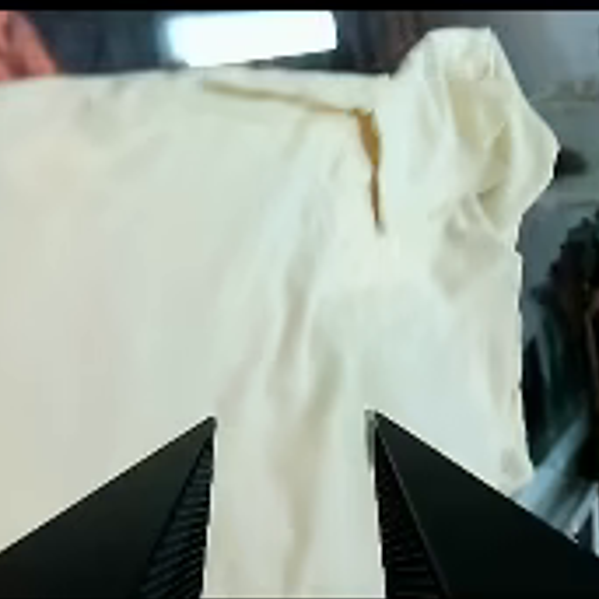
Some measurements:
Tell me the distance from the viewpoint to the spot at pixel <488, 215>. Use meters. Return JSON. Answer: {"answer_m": 0.707}
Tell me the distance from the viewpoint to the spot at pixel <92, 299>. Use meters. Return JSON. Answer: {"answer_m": 0.363}
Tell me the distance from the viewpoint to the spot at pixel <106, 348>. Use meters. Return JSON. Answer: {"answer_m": 0.371}
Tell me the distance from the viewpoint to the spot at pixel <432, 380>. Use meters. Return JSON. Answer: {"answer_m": 0.641}
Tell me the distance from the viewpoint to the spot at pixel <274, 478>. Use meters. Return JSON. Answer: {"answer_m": 0.481}
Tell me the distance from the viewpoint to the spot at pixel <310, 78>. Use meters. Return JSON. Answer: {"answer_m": 0.484}
